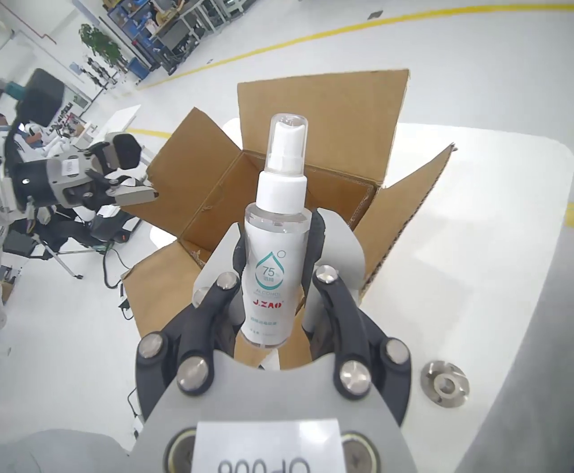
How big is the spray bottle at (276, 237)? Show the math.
Physical size ≈ 13.6 cm
Endpoints: (269, 347), (284, 113)
Apparent size = √((284 - 269)² + (347 - 113)²) = 234 px
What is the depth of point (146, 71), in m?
4.66
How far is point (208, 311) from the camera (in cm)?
7.6
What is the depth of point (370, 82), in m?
0.23
